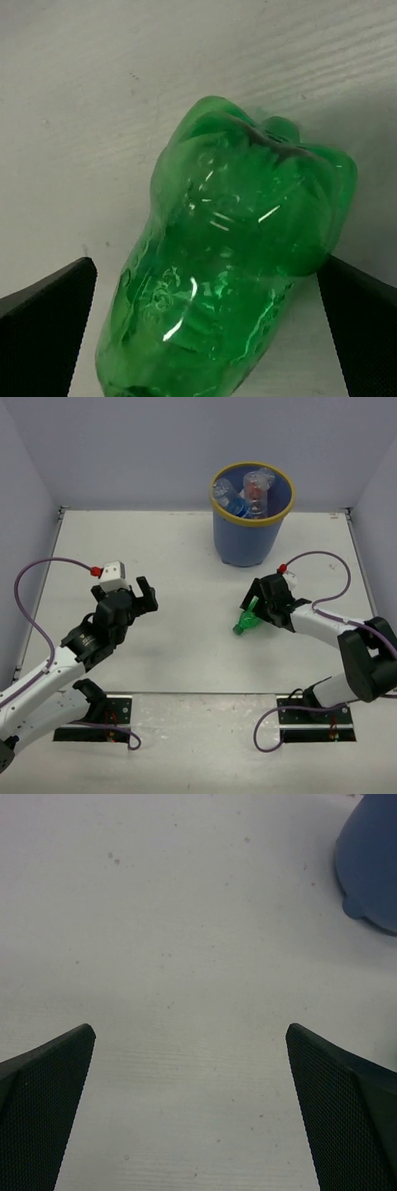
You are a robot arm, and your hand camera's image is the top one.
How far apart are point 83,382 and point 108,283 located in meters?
0.070

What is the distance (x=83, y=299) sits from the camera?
139 mm

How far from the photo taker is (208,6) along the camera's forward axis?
145 millimetres

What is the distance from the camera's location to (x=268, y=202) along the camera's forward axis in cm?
10.2

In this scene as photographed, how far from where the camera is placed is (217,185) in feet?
0.338

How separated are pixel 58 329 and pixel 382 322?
0.306 feet

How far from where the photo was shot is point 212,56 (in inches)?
5.83

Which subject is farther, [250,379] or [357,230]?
[250,379]

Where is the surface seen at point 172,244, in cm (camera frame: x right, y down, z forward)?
(-0.7, 1.3, 10.9)

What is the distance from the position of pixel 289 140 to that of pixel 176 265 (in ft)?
0.207

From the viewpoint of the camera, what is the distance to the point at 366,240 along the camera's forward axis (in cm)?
14.0

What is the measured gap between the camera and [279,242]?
0.105 metres

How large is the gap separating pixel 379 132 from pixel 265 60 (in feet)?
0.160

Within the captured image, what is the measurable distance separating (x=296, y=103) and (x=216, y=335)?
0.087m

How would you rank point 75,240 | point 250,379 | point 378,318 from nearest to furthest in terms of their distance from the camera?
point 378,318 → point 250,379 → point 75,240

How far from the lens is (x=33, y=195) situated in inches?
7.82

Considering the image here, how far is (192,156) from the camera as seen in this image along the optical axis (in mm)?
107

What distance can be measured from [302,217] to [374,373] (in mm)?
47

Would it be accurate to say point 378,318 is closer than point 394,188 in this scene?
Yes

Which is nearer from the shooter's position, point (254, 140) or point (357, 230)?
point (254, 140)

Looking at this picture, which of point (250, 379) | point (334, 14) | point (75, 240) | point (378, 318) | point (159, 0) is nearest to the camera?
point (378, 318)

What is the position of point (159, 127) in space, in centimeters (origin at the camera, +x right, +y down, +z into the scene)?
(-1.6, -3.0, 16.3)

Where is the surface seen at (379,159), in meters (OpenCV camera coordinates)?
(0.064, -0.014, 0.133)
